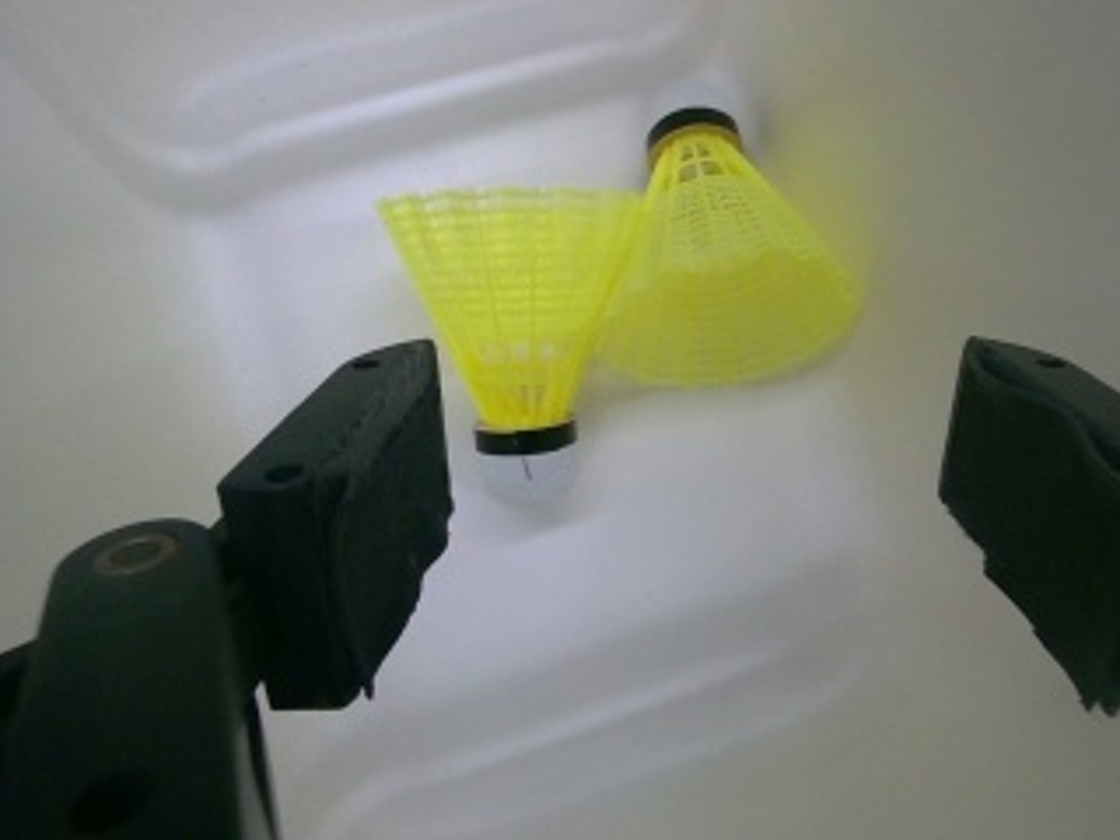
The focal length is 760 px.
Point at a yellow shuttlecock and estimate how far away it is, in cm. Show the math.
Location: (740, 299)
Endpoints: (643, 237), (858, 288)
Apparent size = √((858 - 643)² + (288 - 237)²) = 221 px
Real size ≈ 5.7 cm
Depth = focal length × real size / apparent size = 760 × 5.7 / 221 = 19.6 cm
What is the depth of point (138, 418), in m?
0.205
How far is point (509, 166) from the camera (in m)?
0.222
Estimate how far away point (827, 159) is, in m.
0.233
